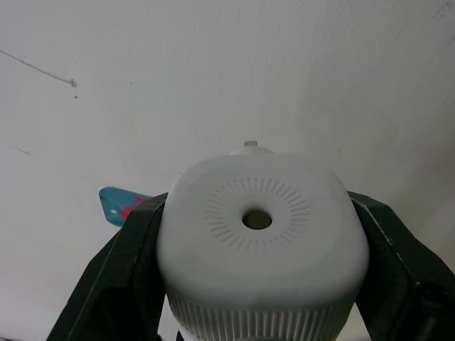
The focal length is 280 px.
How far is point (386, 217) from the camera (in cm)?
7.1
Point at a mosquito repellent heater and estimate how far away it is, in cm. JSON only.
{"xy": [263, 246], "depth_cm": 6.8}
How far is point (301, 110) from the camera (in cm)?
18.3
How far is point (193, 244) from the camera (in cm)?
6.8
